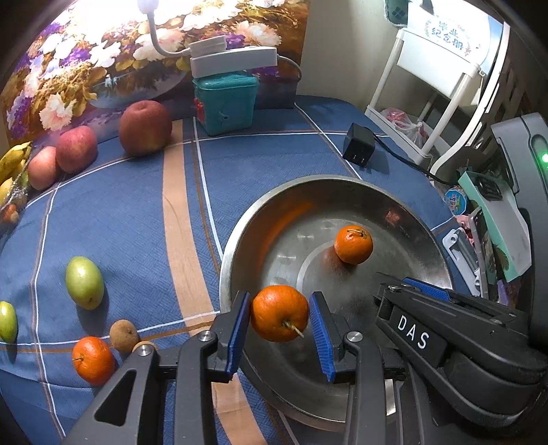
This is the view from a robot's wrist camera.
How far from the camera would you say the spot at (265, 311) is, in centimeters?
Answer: ~11.0 centimeters
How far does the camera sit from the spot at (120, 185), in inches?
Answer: ~7.6 inches
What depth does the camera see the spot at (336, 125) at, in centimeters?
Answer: ~34.0 centimeters
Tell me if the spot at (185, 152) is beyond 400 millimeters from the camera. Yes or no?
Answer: no
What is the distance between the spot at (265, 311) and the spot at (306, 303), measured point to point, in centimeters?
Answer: ~2.5 centimeters
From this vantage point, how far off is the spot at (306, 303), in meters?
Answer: ~0.118 meters
